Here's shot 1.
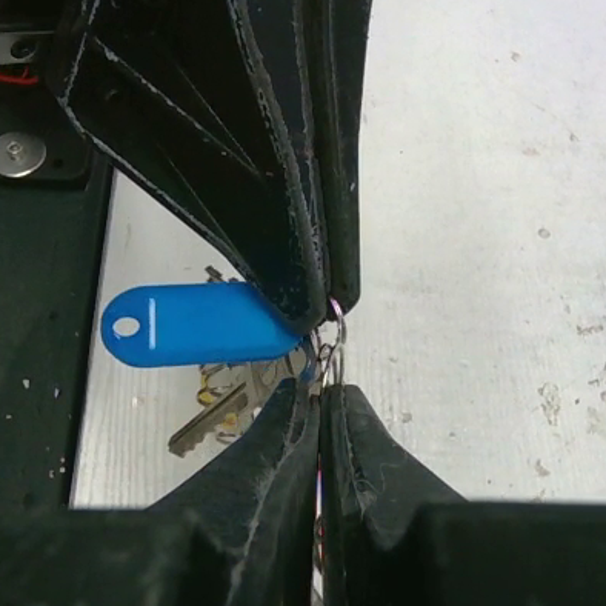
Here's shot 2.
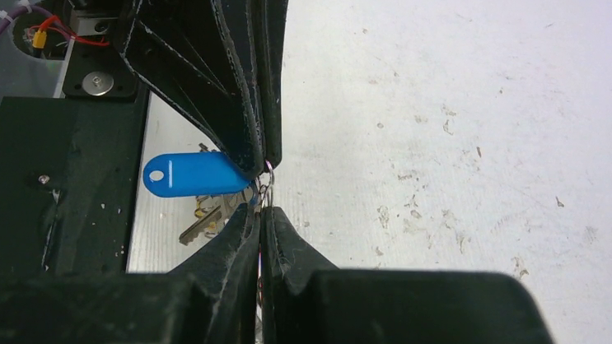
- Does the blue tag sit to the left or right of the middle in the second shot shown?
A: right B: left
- B
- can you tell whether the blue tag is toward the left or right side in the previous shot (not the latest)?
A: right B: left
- B
